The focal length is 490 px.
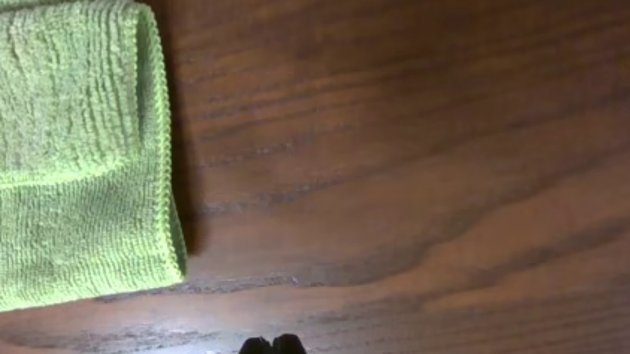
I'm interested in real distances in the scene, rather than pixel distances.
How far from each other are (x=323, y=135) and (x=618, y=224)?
0.351 ft

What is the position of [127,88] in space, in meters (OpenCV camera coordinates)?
(-0.061, -0.029, 0.154)

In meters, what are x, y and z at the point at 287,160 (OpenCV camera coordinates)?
(-0.011, -0.006, 0.178)

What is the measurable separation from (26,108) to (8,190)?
37mm

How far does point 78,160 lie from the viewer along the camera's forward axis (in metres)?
0.16

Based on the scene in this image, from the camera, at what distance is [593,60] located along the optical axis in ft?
0.57

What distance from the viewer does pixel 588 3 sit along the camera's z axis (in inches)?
6.80

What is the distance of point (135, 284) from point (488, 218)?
127 mm

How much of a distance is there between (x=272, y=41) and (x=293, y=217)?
0.06 m

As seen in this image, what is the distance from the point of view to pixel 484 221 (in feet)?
0.59

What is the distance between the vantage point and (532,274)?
180 mm

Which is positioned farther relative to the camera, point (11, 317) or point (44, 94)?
point (11, 317)

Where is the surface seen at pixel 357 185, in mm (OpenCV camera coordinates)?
(15, 3, 178)

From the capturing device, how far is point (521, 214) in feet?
0.58

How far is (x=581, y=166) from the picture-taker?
17.7cm

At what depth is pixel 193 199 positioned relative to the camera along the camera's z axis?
17.9cm

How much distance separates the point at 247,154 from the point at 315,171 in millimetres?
26

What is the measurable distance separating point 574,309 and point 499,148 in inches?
2.52

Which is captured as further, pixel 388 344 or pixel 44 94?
pixel 388 344

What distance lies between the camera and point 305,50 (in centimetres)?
17.5
